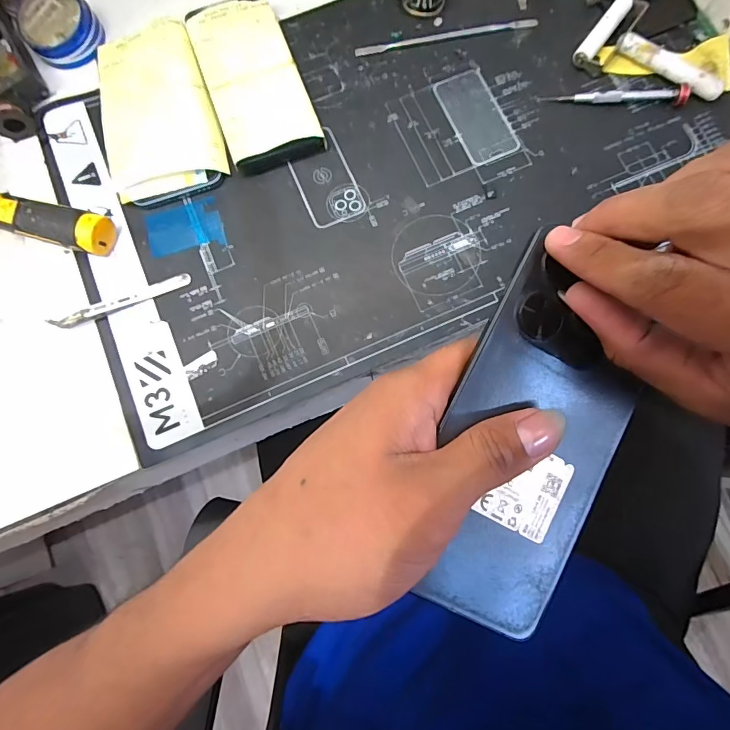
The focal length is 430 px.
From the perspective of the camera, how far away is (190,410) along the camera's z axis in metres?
0.345

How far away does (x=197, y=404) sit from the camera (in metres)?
0.343

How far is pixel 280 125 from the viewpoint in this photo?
364 mm

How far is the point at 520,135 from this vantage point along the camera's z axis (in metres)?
0.361

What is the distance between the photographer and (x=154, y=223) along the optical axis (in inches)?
14.70

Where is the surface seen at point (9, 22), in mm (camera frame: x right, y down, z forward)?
(-317, -307, 404)

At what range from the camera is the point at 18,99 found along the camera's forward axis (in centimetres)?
39.3

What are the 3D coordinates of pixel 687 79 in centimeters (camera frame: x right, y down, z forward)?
(27.1, -23.9, 33.9)

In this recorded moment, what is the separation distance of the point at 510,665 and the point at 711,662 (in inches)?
42.94

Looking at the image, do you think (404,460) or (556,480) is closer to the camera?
(404,460)

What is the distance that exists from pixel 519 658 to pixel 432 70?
1.518 feet

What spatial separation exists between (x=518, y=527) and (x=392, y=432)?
0.071 m

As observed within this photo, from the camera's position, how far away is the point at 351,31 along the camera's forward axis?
1.289 feet

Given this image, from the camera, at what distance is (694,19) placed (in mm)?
358

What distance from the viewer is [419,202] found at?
1.180 ft

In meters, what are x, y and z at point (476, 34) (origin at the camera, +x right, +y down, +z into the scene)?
(0.102, -0.301, 0.380)

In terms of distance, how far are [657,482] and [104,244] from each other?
1.976 feet

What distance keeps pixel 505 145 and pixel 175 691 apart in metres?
0.416

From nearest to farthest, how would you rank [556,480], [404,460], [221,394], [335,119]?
[404,460] → [556,480] → [221,394] → [335,119]

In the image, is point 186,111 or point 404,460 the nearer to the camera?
point 404,460

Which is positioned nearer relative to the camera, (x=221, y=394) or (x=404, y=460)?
(x=404, y=460)

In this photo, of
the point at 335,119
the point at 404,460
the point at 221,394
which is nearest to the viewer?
the point at 404,460

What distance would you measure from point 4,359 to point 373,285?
0.372 metres
